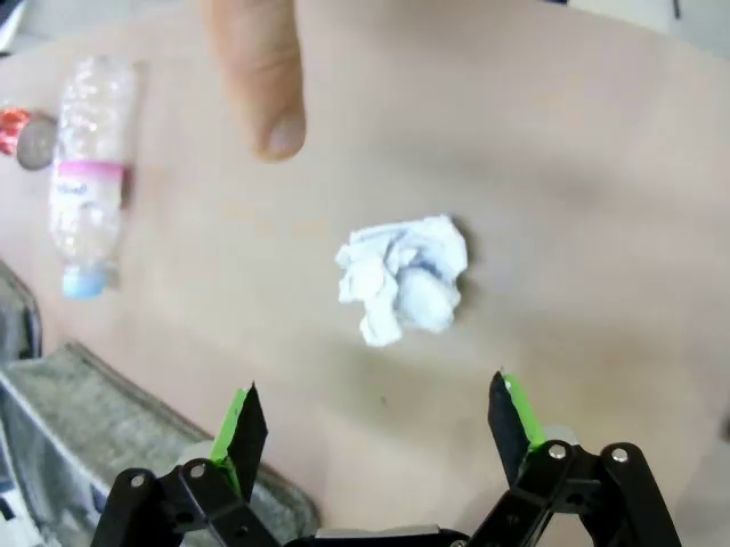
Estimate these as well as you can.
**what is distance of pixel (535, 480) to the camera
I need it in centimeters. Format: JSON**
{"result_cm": 8.4}

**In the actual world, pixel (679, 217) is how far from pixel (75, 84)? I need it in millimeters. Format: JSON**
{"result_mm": 358}

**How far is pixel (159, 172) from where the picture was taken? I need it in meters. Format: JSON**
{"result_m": 0.245}

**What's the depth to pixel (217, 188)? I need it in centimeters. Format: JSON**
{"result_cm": 22.6}

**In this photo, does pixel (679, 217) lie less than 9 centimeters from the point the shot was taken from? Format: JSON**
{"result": false}

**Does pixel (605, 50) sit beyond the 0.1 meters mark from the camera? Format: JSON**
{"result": true}

